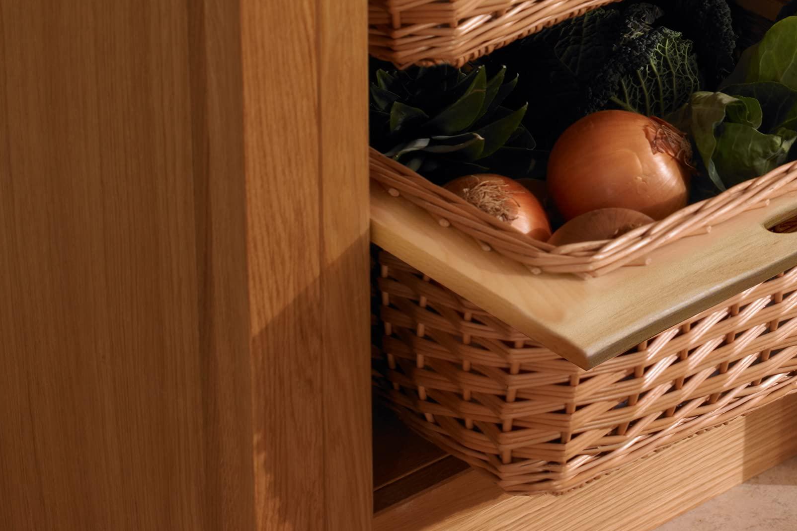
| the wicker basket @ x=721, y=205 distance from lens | 1.93 m. |
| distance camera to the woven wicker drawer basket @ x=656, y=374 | 1.96 m. |
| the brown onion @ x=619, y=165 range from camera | 2.00 m. |
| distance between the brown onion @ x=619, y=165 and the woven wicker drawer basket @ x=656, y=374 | 0.14 m. |
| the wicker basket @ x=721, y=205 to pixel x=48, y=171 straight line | 0.44 m. |
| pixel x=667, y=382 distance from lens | 1.97 m. |
